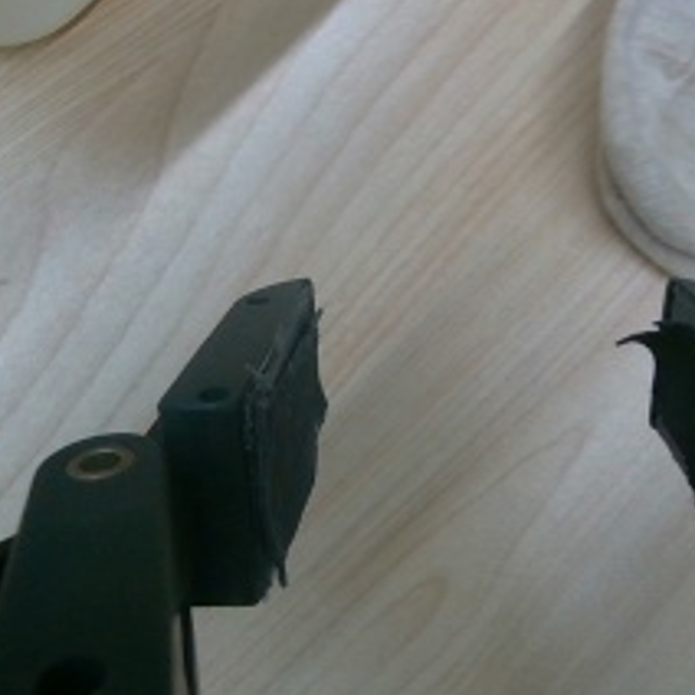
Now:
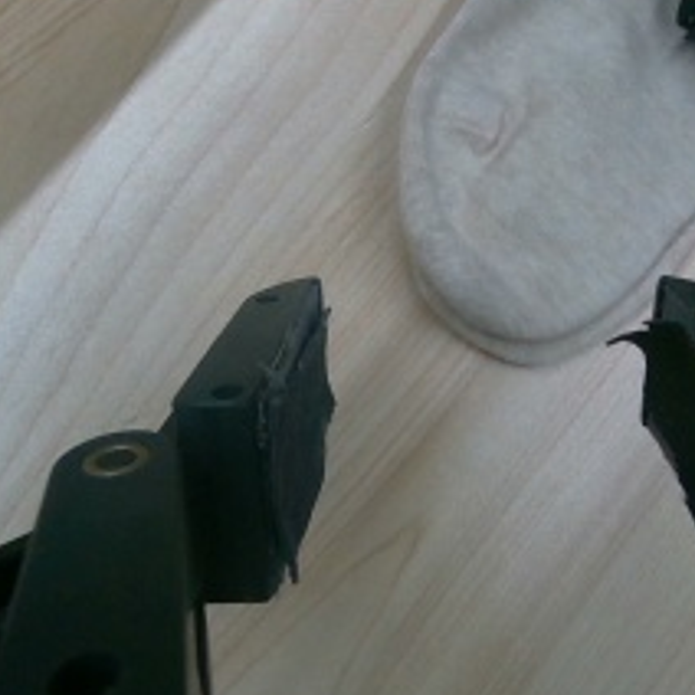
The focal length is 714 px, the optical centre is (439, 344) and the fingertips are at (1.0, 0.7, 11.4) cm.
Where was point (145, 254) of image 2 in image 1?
[349, 150]
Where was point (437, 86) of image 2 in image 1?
[639, 8]
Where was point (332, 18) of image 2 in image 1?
out of view
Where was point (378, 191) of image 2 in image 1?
[568, 109]
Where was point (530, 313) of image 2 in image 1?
out of view
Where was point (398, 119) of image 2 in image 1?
[597, 37]
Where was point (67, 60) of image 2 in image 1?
out of view
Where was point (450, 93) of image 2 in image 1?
[650, 16]
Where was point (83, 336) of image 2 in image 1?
[288, 221]
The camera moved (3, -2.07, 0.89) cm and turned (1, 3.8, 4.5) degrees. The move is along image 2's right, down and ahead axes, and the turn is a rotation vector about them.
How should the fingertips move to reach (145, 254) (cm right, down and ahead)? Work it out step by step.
Match in image 1: (349, 150)
Lens distortion: small
Without the rotation = (349, 150) rotated by (-1, -3.8, -4.5) degrees = (286, 171)
Shift in x = 286 − 145 = 141 px
Pixels from centre = 286 − 439 = -153 px
Depth = (focal length × move right − pixels from centre × move ahead) ÷ shift = (714 × 3 − (-153) × 0.89) ÷ 141 = (2142 − (-136.17)) ÷ 141 = 2278.17 ÷ 141 = 16.2 cm
Right of the camera = (x − centre x) × depth ÷ focal length = (145 − 439) × 16.2 ÷ 714 = -6.7 cm
Down from the camera = (y − centre y) × depth ÷ focal length = (254 − 344) × 16.2 ÷ 714 = -2.0 cm
From the fingertips = (right, down, depth) − fingertips = (-6.7, -2.0, 16.2) − (1.0, 0.7, 11.4) = (-7.7, -2.7, 4.8) cm
Is that point where the fingertips would close? no
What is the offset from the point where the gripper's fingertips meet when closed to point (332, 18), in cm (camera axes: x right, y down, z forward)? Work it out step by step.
Match in image 1: out of view, so can't triangulate
Estimated depth ≈ 17.3 cm
Right of the camera = (x − centre x) × depth ÷ focal length = (332 − 439) × 17.3 ÷ 714 = -2.6 cm
Down from the camera = (y − centre y) × depth ÷ focal length = (18 − 344) × 17.3 ÷ 714 = -7.9 cm
From the fingertips = (right, down, depth) − fingertips = (-2.6, -7.9, 17.3) − (1.0, 0.7, 11.4) = (-3.6, -8.6, 5.9) cm
Is that point where the fingertips would close? no
